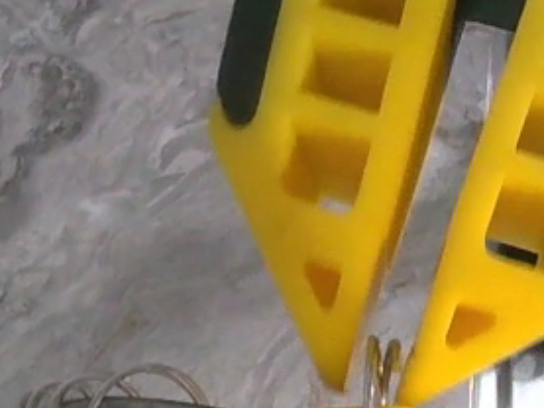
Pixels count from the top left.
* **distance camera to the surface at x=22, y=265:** 47.6 cm
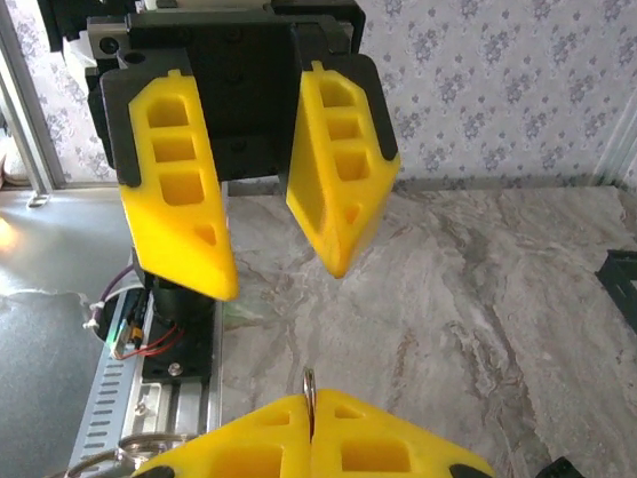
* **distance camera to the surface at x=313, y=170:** 13.7 cm
